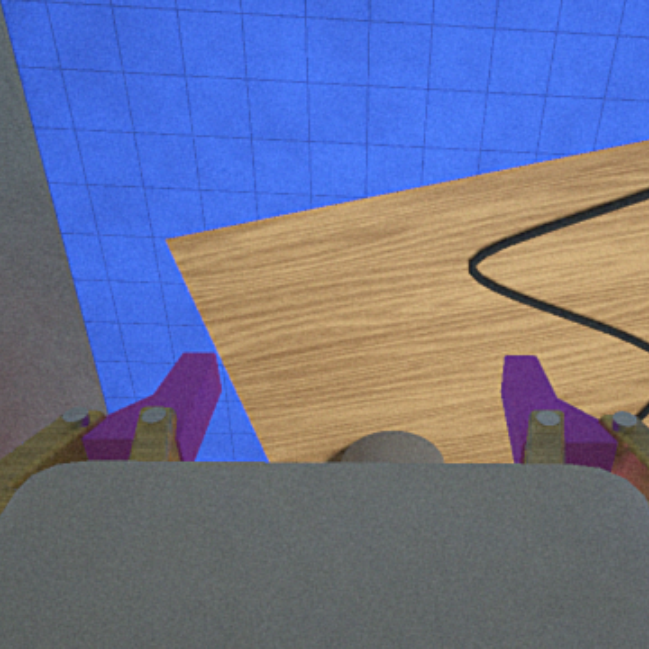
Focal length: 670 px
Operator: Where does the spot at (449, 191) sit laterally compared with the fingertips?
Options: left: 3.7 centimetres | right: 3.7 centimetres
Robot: right: 3.7 centimetres
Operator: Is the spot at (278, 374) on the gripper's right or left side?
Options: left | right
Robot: left
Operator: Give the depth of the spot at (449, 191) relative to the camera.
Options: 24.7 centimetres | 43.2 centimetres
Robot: 43.2 centimetres
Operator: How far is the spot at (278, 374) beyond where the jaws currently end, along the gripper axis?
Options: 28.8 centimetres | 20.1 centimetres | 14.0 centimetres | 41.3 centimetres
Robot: 28.8 centimetres
